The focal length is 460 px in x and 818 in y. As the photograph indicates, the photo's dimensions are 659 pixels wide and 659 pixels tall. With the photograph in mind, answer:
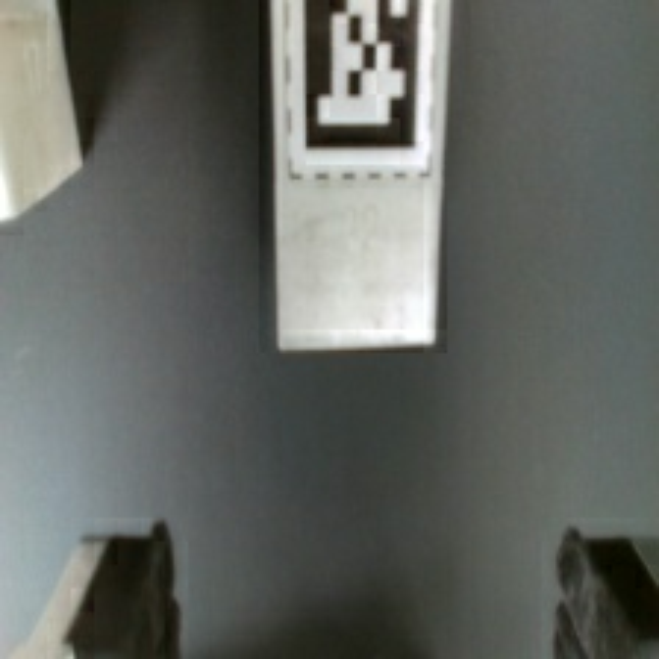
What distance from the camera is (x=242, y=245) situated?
0.367ft

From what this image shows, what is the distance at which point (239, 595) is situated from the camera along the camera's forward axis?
0.131 metres

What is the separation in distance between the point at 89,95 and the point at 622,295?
0.447ft

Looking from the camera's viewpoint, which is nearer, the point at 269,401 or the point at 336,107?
the point at 336,107

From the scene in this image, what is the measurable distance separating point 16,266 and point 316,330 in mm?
73

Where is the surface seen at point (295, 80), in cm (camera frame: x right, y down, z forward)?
(-0.6, -2.3, 7.7)

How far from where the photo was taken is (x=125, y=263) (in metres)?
0.109

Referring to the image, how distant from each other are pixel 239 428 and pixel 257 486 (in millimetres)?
11

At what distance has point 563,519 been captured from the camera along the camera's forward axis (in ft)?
0.458

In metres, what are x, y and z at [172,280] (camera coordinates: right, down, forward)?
(-0.039, -0.006, 0.112)

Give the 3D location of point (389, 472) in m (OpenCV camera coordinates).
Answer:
(0.015, 0.023, 0.129)

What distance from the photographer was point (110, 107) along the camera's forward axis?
4.04 inches

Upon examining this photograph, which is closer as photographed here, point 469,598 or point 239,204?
point 239,204

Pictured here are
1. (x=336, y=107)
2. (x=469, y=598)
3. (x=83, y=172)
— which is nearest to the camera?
(x=336, y=107)

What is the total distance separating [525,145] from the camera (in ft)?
0.379

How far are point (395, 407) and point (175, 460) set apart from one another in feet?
0.192

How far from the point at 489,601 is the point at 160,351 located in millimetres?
104

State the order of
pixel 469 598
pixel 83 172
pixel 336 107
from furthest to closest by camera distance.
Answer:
pixel 469 598
pixel 83 172
pixel 336 107

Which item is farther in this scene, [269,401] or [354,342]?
[269,401]

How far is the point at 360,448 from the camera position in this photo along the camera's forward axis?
127 millimetres

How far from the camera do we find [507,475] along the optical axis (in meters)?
0.134

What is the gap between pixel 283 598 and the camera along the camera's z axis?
0.435 feet
